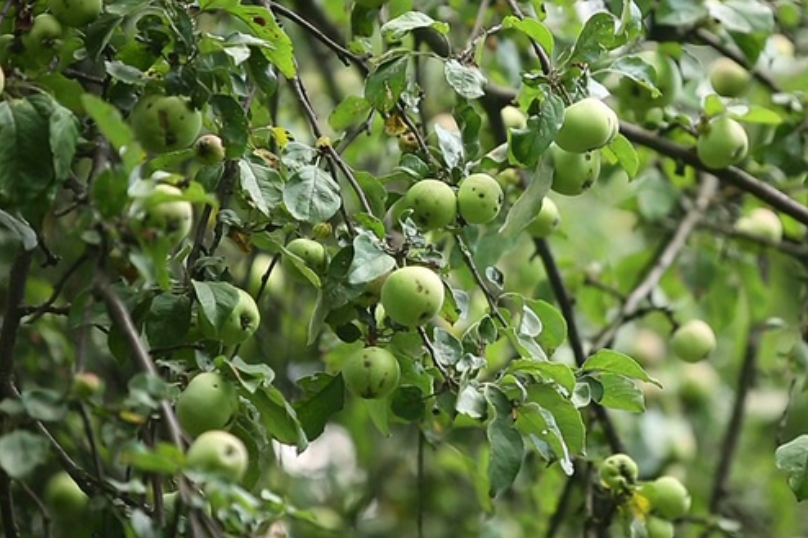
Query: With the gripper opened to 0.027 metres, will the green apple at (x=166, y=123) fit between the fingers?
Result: nope
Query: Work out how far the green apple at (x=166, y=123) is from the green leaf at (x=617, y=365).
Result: The direct distance between the green apple at (x=166, y=123) and the green leaf at (x=617, y=365) works out to 0.37 metres.
